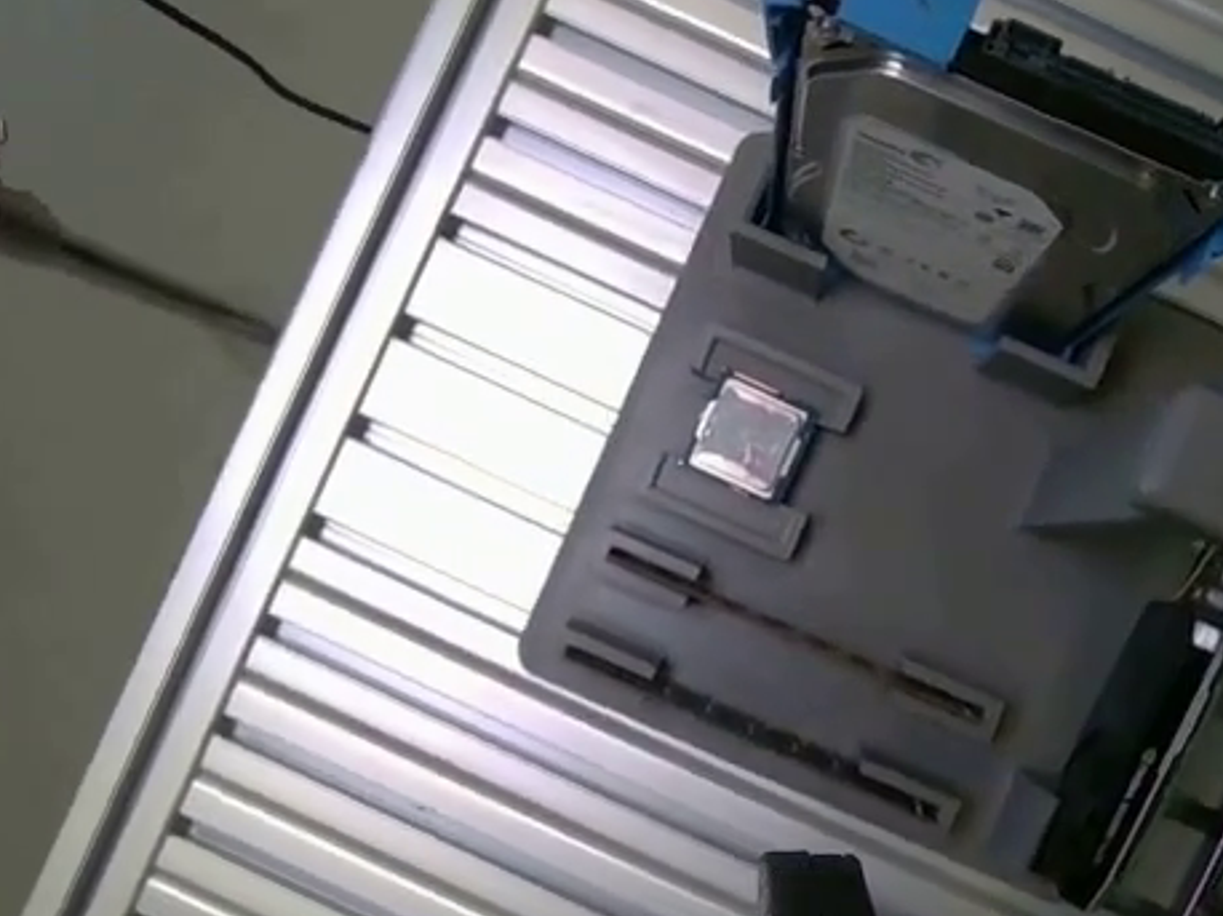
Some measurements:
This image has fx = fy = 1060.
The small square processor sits 35.6 centimetres from the camera.
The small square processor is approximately 3.7 centimetres in width.
